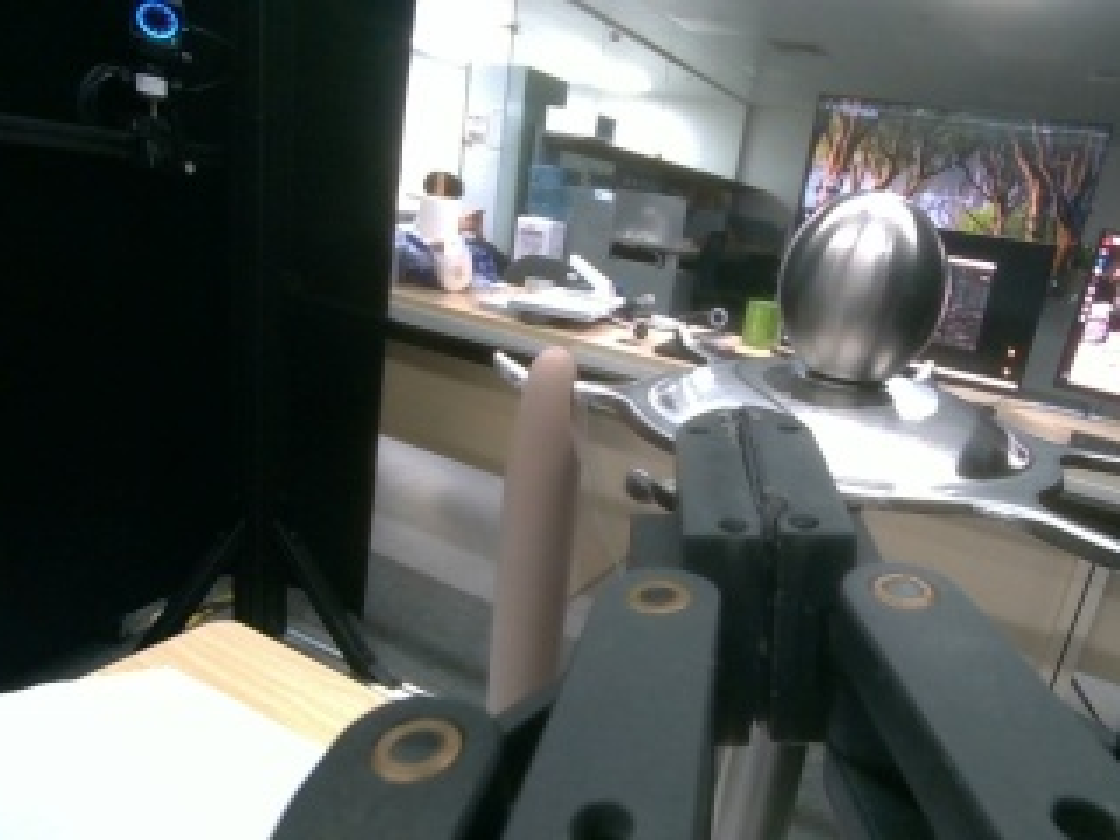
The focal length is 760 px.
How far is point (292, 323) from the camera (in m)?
1.445
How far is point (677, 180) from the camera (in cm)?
507.7
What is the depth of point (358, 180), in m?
1.321
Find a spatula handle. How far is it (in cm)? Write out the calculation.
Position in the image: (537, 526)
Edges: (503, 528), (573, 534)
Size in the image = √((573 − 503)² + (534 − 528)²) = 70 px
Real size ≈ 1.5 cm
Distance from the camera = focal length × real size ÷ size in the image = 760 × 1.5 ÷ 70 = 16.3 cm
